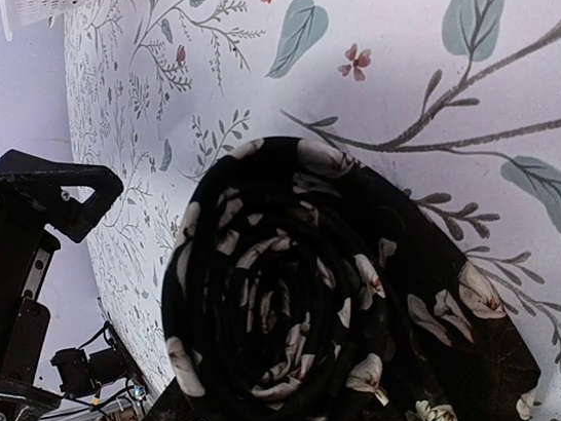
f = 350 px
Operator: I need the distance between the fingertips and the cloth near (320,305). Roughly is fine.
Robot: 1 inch.
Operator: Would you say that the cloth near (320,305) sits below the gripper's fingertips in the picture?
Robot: No.
